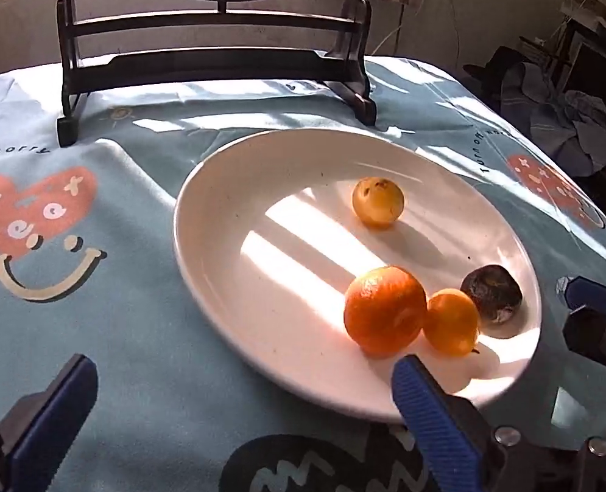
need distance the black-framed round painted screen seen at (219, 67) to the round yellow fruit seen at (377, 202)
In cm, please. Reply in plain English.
Roughly 25.8 cm in a straight line.

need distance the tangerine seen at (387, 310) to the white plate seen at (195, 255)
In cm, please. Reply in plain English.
Roughly 10.6 cm in a straight line.

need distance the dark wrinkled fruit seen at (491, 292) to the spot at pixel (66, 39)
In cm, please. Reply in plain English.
Roughly 43.1 cm in a straight line.

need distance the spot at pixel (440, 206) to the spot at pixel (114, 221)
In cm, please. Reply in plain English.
Roughly 26.3 cm in a straight line.

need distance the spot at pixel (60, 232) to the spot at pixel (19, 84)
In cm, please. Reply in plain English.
Roughly 36.5 cm in a straight line.

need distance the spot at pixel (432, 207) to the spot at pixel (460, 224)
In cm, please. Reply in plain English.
Roughly 2.9 cm in a straight line.

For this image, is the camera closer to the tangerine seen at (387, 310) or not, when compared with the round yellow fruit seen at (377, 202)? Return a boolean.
True

